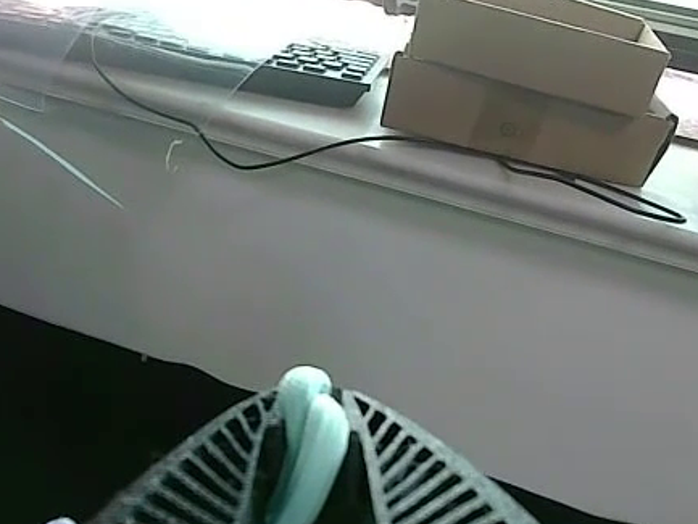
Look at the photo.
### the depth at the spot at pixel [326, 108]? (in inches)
Maybe 22.6 in.

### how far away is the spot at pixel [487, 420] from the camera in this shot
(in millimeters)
Maybe 592 mm.

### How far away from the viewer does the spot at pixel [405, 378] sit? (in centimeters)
60.3 cm from the camera.

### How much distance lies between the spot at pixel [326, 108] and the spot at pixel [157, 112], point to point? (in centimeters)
About 13.1 cm.

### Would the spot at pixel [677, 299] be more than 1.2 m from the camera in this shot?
Nope.

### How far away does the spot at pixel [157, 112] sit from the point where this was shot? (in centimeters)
It's roughly 57.0 cm from the lens.

